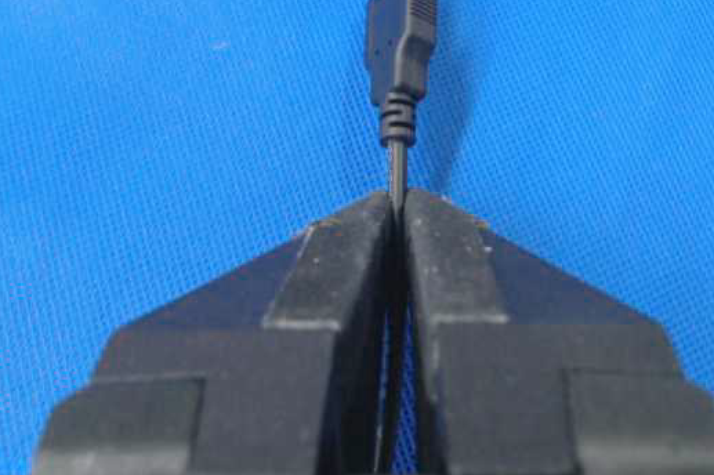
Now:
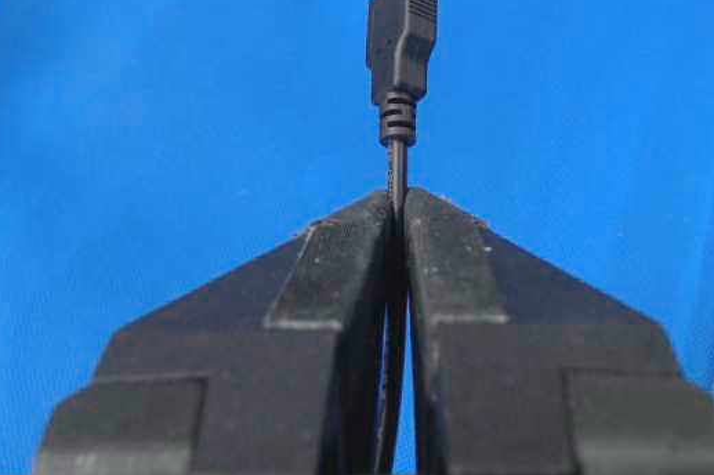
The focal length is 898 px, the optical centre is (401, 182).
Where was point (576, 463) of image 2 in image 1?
on the gripper
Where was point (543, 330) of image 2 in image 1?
on the gripper
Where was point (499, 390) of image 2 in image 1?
on the gripper
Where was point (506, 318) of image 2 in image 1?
on the gripper
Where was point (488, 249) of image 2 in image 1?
on the gripper
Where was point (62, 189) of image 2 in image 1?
out of view
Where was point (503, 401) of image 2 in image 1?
on the gripper
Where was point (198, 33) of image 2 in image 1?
out of view
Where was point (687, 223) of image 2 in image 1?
out of view
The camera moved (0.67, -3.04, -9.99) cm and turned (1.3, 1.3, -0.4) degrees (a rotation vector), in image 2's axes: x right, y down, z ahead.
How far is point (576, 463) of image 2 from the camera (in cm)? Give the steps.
Same point in image 1: it moves with the camera, so can't triangulate
Estimated depth ≈ 7.7 cm
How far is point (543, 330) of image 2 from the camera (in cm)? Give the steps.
Same point in image 1: it moves with the camera, so can't triangulate
Estimated depth ≈ 9.4 cm
